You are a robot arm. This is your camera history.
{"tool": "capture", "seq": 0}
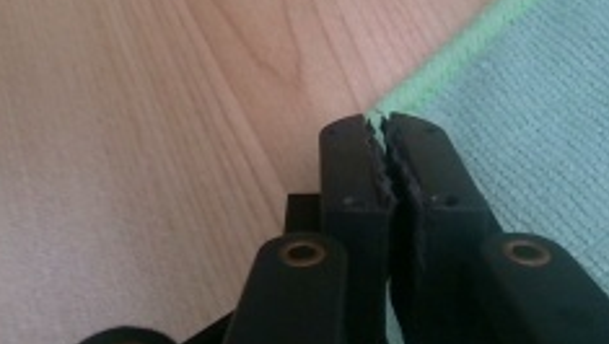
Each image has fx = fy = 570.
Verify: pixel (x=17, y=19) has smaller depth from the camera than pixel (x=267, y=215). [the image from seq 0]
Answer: no
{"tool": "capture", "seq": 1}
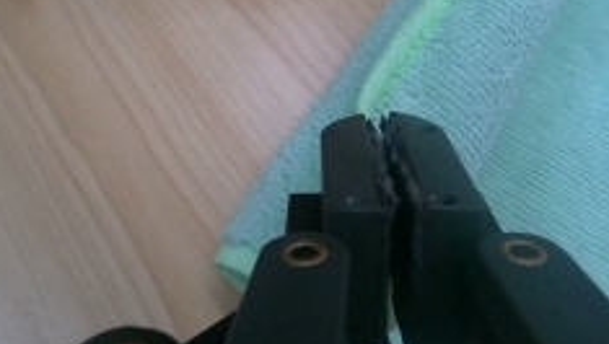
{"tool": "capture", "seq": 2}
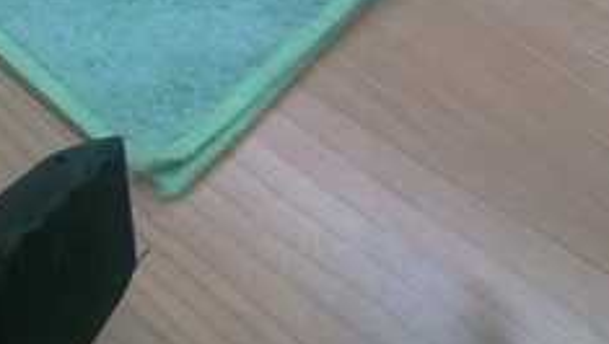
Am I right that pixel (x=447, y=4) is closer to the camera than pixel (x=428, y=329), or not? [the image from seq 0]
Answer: no
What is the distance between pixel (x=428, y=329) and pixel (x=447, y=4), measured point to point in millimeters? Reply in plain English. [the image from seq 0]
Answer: Around 81mm, point to point.
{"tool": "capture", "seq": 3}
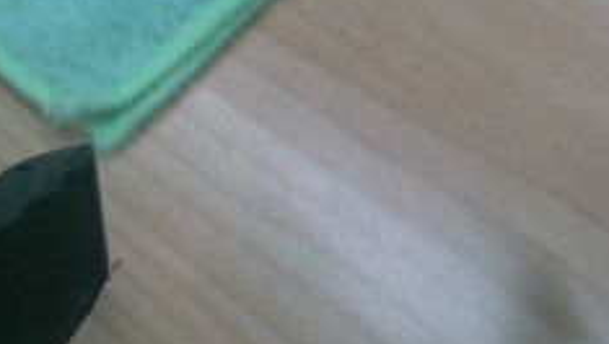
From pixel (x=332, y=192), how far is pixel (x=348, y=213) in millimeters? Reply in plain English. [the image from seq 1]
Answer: About 5mm.
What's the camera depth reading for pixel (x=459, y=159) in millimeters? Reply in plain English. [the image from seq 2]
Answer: The camera is 154mm from pixel (x=459, y=159).
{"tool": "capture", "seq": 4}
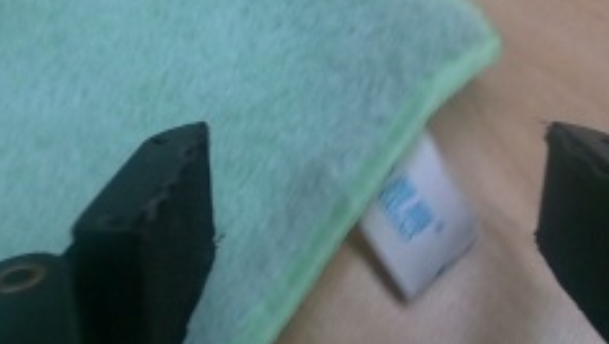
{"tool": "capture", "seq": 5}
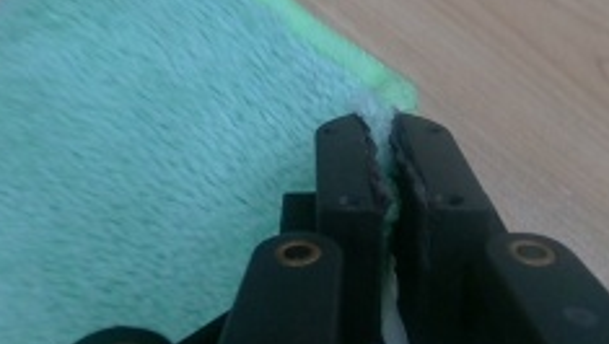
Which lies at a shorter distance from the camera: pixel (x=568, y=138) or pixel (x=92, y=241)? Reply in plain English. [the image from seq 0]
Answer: That's pixel (x=568, y=138).
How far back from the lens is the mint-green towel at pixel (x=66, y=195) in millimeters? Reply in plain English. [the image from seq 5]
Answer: Depth: 106mm.
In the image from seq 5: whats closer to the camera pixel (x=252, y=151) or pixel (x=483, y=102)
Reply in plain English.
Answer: That's pixel (x=252, y=151).
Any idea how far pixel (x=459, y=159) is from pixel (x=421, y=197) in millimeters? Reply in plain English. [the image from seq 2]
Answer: ~16mm
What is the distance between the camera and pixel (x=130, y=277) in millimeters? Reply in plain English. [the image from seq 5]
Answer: 97mm.
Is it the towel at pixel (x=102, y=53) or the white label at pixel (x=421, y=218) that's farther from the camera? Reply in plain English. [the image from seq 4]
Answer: The towel is the farther one.
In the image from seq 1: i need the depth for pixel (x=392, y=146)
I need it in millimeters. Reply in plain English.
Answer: The camera is 94mm from pixel (x=392, y=146).
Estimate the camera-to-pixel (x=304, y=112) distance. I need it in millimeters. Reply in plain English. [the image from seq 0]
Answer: Somewhere near 124mm.
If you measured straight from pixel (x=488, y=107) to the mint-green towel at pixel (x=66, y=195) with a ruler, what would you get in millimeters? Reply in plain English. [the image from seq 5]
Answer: Around 92mm.
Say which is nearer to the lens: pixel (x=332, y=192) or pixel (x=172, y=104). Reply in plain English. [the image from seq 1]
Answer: That's pixel (x=332, y=192).
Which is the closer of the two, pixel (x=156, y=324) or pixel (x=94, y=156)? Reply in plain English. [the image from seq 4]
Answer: The nearer one is pixel (x=156, y=324).
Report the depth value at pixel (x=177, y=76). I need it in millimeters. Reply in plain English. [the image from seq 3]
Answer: About 137mm from the camera.
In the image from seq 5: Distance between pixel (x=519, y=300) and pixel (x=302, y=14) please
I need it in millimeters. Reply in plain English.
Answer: 91mm
